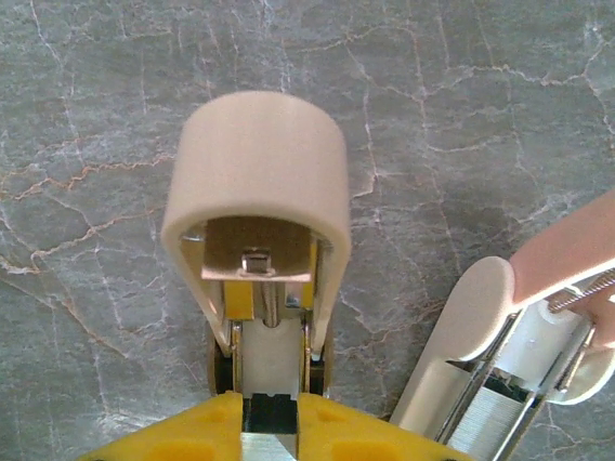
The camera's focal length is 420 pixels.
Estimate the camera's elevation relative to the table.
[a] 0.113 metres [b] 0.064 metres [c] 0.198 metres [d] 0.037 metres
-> [a]
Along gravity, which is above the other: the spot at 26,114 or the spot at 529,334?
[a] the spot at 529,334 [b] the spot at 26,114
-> [a]
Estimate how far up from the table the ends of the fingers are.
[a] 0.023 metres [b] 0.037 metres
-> [a]
